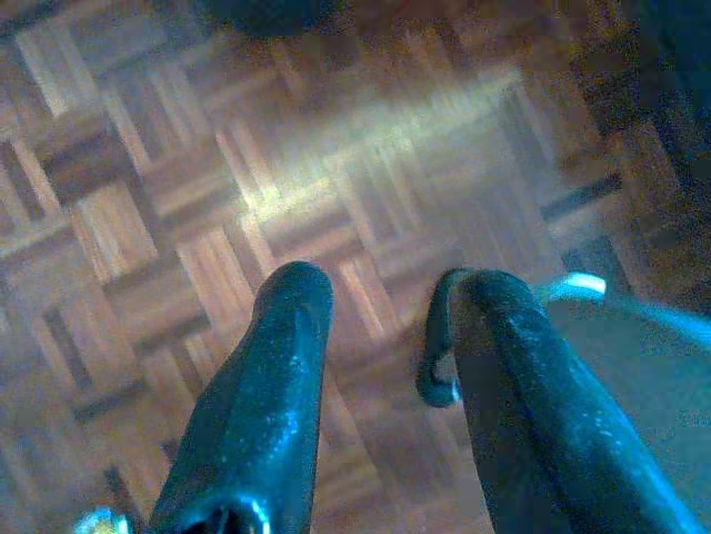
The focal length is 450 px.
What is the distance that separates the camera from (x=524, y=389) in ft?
0.201

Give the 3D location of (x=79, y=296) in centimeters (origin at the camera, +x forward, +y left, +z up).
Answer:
(65.8, 40.7, -4.2)

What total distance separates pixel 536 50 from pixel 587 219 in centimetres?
24.2

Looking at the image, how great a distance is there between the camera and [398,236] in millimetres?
634

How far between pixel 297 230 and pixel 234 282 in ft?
0.379

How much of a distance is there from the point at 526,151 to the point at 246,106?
39.4cm

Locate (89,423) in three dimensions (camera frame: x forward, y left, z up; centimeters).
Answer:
(66.5, 39.6, -23.0)

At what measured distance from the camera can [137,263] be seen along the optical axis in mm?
652

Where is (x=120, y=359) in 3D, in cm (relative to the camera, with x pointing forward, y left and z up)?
(65.9, 34.7, -13.5)

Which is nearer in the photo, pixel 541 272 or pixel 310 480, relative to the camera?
pixel 310 480

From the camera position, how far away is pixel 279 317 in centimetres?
7.2

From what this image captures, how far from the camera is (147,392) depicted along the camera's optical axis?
659 mm

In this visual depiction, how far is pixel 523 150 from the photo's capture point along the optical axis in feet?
2.042

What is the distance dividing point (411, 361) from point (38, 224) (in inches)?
22.69

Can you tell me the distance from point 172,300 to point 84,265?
14.0cm

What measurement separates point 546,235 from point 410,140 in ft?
0.752

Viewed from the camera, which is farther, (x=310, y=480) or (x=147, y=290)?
(x=147, y=290)

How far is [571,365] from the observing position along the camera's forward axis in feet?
0.213

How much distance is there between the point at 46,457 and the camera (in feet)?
2.199

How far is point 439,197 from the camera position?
24.76 inches
